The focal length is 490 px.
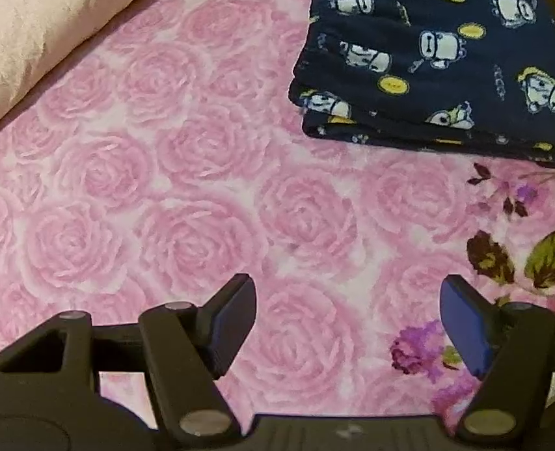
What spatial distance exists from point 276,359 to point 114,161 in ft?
1.041

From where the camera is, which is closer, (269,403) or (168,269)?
(269,403)

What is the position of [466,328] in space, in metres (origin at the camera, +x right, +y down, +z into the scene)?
(0.043, 0.025, 0.105)

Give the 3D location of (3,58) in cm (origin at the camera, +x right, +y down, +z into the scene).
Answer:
(-41.1, -22.7, 60.1)

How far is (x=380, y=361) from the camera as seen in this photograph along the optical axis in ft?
1.427

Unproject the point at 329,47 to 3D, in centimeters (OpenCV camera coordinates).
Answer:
(5.5, -19.7, 51.1)

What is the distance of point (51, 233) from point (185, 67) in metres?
0.285

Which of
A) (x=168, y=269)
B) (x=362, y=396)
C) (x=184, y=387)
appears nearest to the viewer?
(x=184, y=387)

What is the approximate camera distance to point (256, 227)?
1.691ft

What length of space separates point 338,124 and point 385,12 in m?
0.151

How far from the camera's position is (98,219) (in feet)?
1.811

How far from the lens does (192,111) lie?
598 millimetres

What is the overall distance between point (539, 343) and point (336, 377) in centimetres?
37.7

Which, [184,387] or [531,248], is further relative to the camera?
[531,248]

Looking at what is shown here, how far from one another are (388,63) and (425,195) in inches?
5.91

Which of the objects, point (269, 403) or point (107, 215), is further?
point (107, 215)

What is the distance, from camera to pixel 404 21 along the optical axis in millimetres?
518

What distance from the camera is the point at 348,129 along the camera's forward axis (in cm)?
52.8

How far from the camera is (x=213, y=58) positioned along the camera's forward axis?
631 millimetres

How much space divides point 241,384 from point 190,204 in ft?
0.677

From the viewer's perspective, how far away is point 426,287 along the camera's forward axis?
1.501 ft

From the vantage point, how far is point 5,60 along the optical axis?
1.974 feet

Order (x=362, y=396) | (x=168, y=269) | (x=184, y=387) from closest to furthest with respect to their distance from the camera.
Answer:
(x=184, y=387) → (x=362, y=396) → (x=168, y=269)
